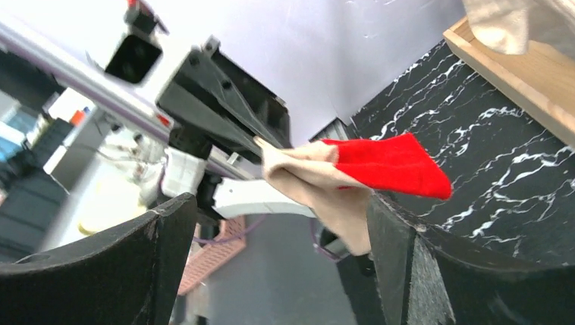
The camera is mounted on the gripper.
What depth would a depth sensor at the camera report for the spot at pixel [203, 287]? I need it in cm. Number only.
86.4
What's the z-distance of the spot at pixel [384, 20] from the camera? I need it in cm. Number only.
68.1
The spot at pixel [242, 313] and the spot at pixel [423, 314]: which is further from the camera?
spot at pixel [242, 313]
